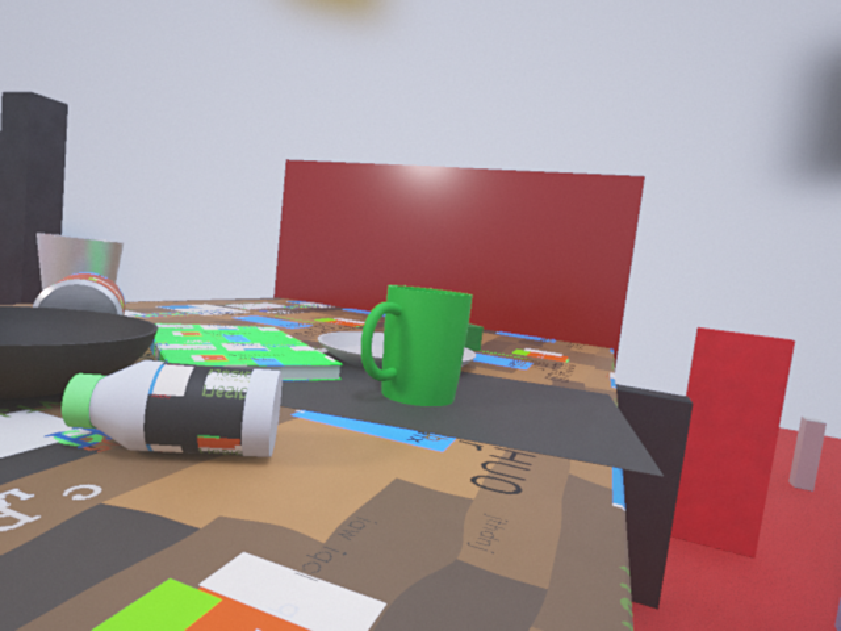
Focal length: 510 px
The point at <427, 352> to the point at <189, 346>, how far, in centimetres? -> 25.1 cm
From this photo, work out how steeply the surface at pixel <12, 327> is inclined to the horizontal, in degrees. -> 56 deg
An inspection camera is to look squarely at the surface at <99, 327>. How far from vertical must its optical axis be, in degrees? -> 62 deg
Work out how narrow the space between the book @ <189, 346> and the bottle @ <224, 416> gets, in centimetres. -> 12.1 cm
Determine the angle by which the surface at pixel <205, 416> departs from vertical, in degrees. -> 9 deg
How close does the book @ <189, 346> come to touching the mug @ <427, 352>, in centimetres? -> 4.8 cm
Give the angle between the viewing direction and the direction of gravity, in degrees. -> 85 deg
